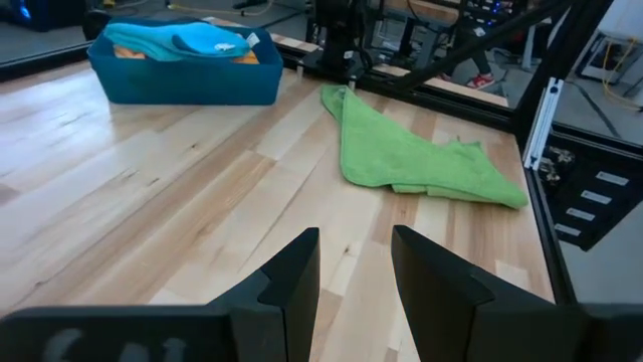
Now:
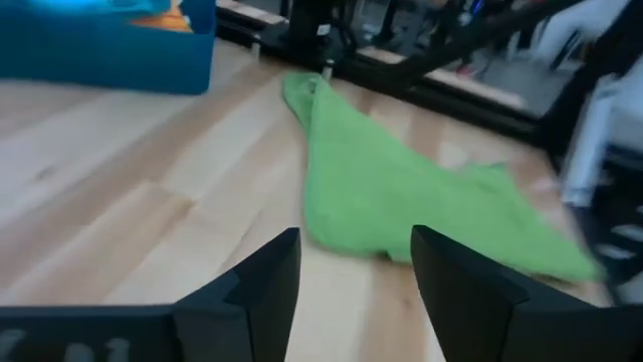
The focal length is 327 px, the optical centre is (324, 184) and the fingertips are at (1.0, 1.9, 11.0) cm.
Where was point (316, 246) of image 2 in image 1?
[348, 183]
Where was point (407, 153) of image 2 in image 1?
[409, 135]
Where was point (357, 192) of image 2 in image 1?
[373, 157]
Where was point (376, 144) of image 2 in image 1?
[386, 130]
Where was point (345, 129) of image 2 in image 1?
[365, 121]
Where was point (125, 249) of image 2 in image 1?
[245, 181]
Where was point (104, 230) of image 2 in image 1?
[233, 172]
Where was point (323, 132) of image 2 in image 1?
[350, 123]
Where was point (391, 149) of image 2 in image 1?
[397, 133]
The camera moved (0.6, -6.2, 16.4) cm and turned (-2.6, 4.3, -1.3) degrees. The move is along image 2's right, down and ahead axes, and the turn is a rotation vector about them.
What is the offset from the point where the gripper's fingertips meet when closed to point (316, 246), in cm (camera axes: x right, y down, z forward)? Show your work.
In image 1: (348, 183)
Lens distortion: small
Corrected for the turn = (348, 183) rotated by (2.6, -4.3, 1.3) degrees = (324, 168)
Parallax in y = 168 − 246 = -78 px
Pixels from centre = 168 − 184 = -16 px
Depth = (focal length × move down − pixels from centre × move ahead) ÷ parallax = (327 × (-6.2) − (-16) × 16.4) ÷ (-78) = (-2027.4 − (-262.4)) ÷ (-78) = -1765 ÷ (-78) = 22.6 cm
Right of the camera = (x − centre x) × depth ÷ focal length = (316 − 324) × 22.6 ÷ 327 = -0.6 cm
Down from the camera = (y − centre y) × depth ÷ focal length = (246 − 184) × 22.6 ÷ 327 = 4.3 cm
Offset = (right, down, depth) − fingertips = (-0.6, 4.3, 22.6) − (1.0, 1.9, 11.0) = (-1.6, 2.4, 11.6) cm
Between the fingers? no
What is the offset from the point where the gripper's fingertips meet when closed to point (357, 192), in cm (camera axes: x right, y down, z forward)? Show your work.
In image 1: (373, 157)
Lens distortion: small
Corrected for the turn = (373, 157) rotated by (2.6, -4.3, 1.3) degrees = (349, 143)
Parallax in y = 143 − 192 = -49 px
Pixels from centre = 143 − 184 = -41 px
Depth = (focal length × move down − pixels from centre × move ahead) ÷ parallax = (327 × (-6.2) − (-41) × 16.4) ÷ (-49) = (-2027.4 − (-672.4)) ÷ (-49) = -1355 ÷ (-49) = 27.7 cm
Right of the camera = (x − centre x) × depth ÷ focal length = (357 − 324) × 27.7 ÷ 327 = 2.8 cm
Down from the camera = (y − centre y) × depth ÷ focal length = (192 − 184) × 27.7 ÷ 327 = 0.7 cm
Offset = (right, down, depth) − fingertips = (2.8, 0.7, 27.7) − (1.0, 1.9, 11.0) = (1.8, -1.2, 16.7) cm
Between the fingers? no
